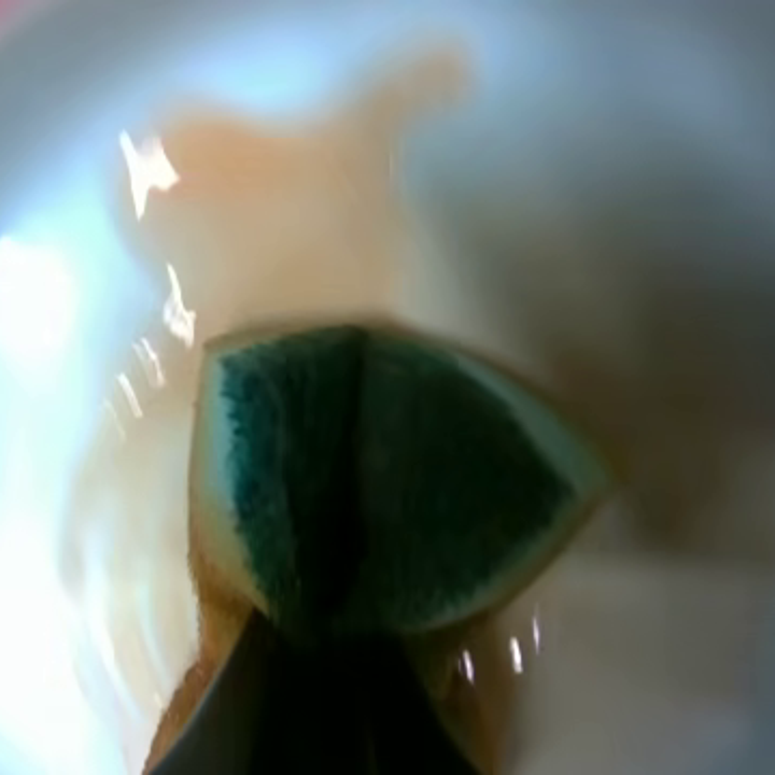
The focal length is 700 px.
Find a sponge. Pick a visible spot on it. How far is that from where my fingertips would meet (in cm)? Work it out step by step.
Where the fingertips would meet: pixel (315, 636), depth ≈ 9.5 cm
Sponge: pixel (399, 485), depth ≈ 9.3 cm
Ahead = object depth − fingertip depth = 9.3 − 9.5 = -0.2 cm
Right of the fingertips ≈ 1.1 cm
Down from the fingertips ≈ -2.1 cm
Straight-line distance = √(ahead² + right² + down²) = √((-0.2)² + 1.1² + (-2.1)²) = 2.4 cm
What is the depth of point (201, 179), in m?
0.090
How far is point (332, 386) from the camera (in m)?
0.092
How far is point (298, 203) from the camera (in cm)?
9.1
